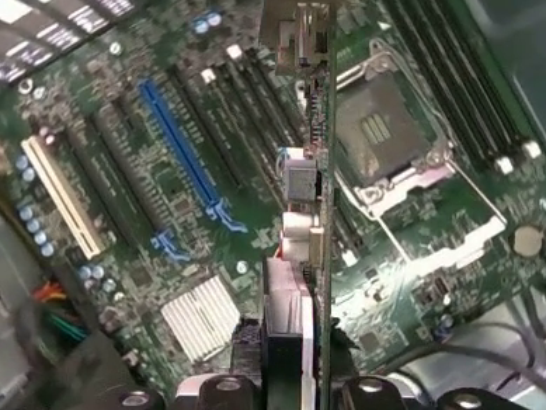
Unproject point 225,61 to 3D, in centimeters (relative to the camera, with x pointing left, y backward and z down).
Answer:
(3.1, -34.9, -9.2)

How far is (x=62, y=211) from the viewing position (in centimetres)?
34.9

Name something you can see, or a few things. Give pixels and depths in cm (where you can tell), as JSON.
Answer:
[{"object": "gpu", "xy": [309, 252]}, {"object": "CPU socket", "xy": [383, 131], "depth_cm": 35.9}]

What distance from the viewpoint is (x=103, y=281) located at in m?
0.367

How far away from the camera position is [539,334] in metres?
0.391

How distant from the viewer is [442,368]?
0.389m

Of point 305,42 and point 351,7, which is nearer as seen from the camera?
point 305,42

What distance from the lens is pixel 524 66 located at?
1.095ft

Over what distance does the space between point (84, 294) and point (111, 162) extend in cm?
8.8

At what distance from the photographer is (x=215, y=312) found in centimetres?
36.5

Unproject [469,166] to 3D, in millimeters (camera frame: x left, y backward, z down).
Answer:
(-128, -362, -26)

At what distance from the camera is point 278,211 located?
36.4 cm

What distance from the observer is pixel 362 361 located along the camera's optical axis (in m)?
0.374

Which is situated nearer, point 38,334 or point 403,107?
point 38,334

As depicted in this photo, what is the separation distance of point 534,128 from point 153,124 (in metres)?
0.248

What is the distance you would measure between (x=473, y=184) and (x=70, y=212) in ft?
0.857

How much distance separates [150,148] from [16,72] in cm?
9.6

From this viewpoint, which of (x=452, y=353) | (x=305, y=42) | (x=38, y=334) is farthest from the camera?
(x=452, y=353)
